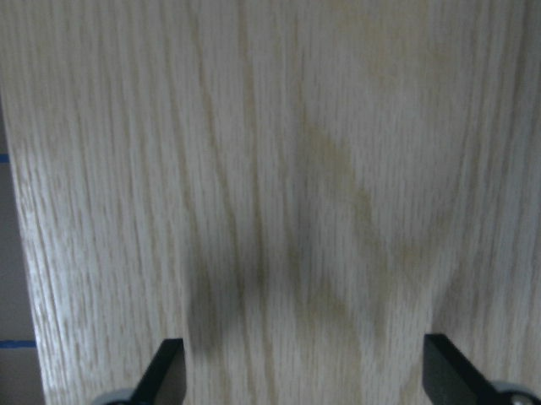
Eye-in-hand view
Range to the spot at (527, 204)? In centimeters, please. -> 16.1 centimeters.
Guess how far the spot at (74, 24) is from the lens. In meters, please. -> 0.148 meters.
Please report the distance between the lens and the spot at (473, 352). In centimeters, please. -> 17.2 centimeters.
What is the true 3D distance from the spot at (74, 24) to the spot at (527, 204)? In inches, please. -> 7.6 inches.
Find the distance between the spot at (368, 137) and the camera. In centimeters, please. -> 15.6 centimeters.
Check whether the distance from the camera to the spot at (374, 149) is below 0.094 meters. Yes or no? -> No.
